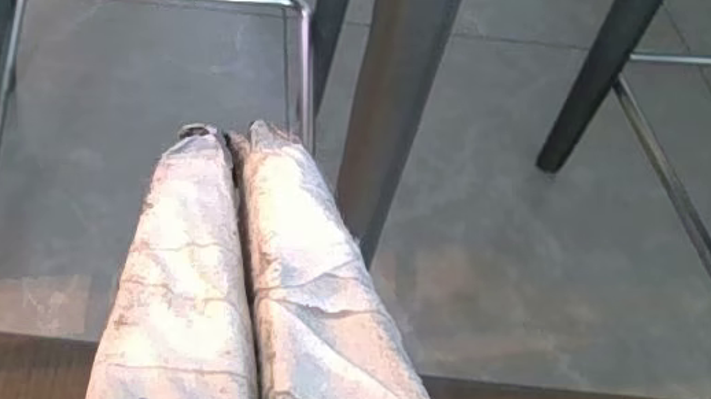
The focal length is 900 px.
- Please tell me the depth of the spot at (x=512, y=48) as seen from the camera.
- 133.1 cm.
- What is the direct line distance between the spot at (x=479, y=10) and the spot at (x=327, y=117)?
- 36.9 cm.
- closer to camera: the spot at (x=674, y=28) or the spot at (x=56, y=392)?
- The spot at (x=56, y=392).
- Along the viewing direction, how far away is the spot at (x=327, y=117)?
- 115.6 cm.
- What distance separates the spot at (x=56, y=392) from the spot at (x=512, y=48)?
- 83.4 cm.
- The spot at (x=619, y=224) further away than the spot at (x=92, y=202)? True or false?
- True.
